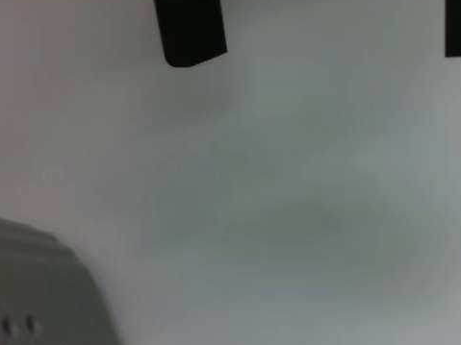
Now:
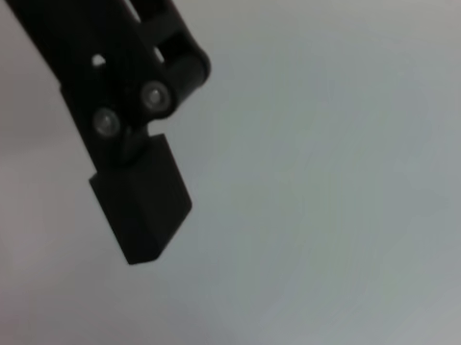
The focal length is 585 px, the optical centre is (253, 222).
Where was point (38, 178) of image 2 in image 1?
[398, 20]
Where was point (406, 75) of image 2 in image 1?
out of view
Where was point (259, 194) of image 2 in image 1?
out of view
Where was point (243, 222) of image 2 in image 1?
out of view
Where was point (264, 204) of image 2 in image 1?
out of view
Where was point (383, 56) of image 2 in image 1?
out of view
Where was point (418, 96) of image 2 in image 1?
out of view
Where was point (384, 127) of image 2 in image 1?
out of view
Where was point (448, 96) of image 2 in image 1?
out of view
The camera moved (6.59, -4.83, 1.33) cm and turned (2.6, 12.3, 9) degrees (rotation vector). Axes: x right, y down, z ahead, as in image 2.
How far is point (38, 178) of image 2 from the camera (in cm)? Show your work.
Match in image 1: (398, 20)
Lens distortion: small
Corrected for the turn = (398, 20) rotated by (-2.6, -12.3, -9) degrees = (239, 44)
Shift in x = 239 - 38 = 201 px
Pixels from centre = 239 - 253 = -14 px
Depth = (focal length · move right - pixels from centre · move ahead) / shift = (585 · 6.59 - (-14) · 1.33) / 201 = (3855.15 - (-18.62)) / 201 = 3873.77 / 201 = 19.3 cm
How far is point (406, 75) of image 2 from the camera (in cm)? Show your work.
Match in image 1: out of view, so can't triangulate
Estimated depth ≈ 20.2 cm
